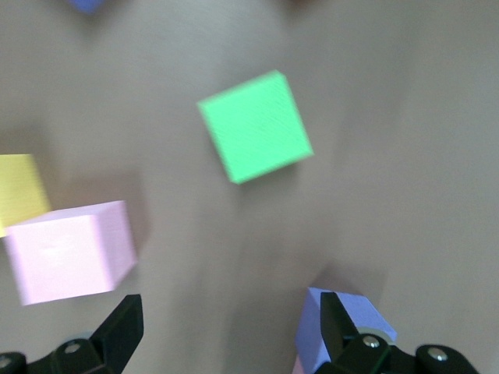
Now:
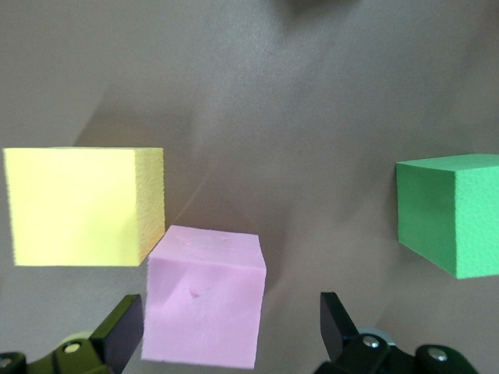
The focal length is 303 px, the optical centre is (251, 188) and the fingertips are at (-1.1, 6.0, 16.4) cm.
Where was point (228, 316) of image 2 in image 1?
[75, 257]
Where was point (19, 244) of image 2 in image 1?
out of view
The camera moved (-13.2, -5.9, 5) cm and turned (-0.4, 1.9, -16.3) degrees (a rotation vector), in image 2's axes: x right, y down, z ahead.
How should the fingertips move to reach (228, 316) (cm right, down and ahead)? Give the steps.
In image 1: (75, 257)
Lens distortion: small
Without the rotation = (75, 257) rotated by (0.4, -1.9, 16.3) degrees = (49, 202)
Parallax in x = 49 − 228 = -179 px
Pixels from centre = 49 − 251 = -202 px
Depth = (focal length × move right − pixels from centre × move ahead) / parallax = (303 × (-13.2) − (-202) × 5) / (-179) = (-3999.6 − (-1010)) / (-179) = -2989.6 / (-179) = 16.7 cm
Right of the camera = (x − centre x) × depth / focal length = (228 − 251) × 16.7 / 303 = -1.3 cm
Down from the camera = (y − centre y) × depth / focal length = (316 − 188) × 16.7 / 303 = 7.1 cm
From the fingertips = (right, down, depth) − fingertips = (-1.3, 7.1, 16.7) − (-1.1, 6.0, 16.4) = (-0.2, 1.1, 0.3) cm
If I closed now, would that point be between the fingertips? maybe
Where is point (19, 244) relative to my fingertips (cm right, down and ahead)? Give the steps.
In image 1: out of view, so can't triangulate
Depth ≈ 14.9 cm
Right of the camera ≈ -11.6 cm
Down from the camera ≈ 2.8 cm
From the fingertips = (right, down, depth) − fingertips = (-11.6, 2.8, 14.9) − (-1.1, 6.0, 16.4) = (-10.5, -3.2, -1.5) cm
If I closed now, would that point be between the fingertips? no
